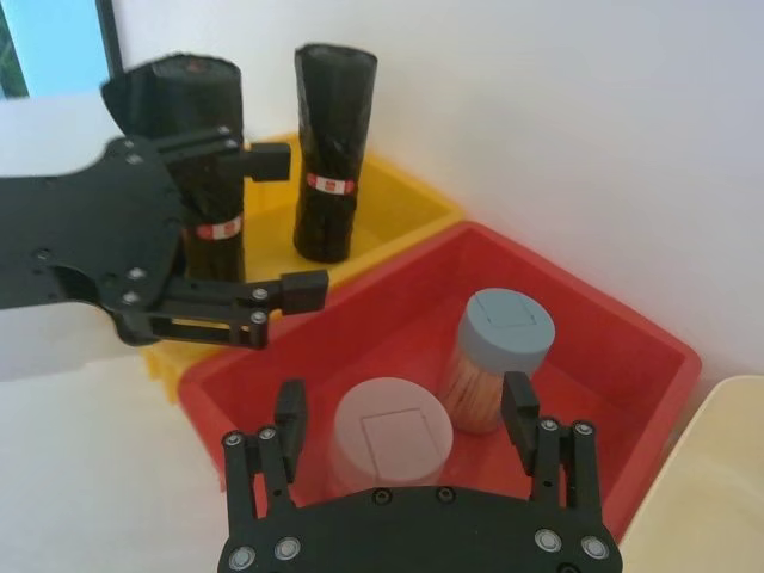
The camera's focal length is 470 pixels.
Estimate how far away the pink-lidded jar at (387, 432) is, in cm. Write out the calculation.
True span ≈ 4.8 cm
Edge pixels: (333, 437), (452, 426)
Span in the image = sqrt((452 - 333)^2 + (437 - 426)^2) = 120 px
Depth = focal length * true span / span in the image = 470 * 4.8 / 120 = 18.8 cm
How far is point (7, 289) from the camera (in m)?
0.149
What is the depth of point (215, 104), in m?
0.228
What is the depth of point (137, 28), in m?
0.664
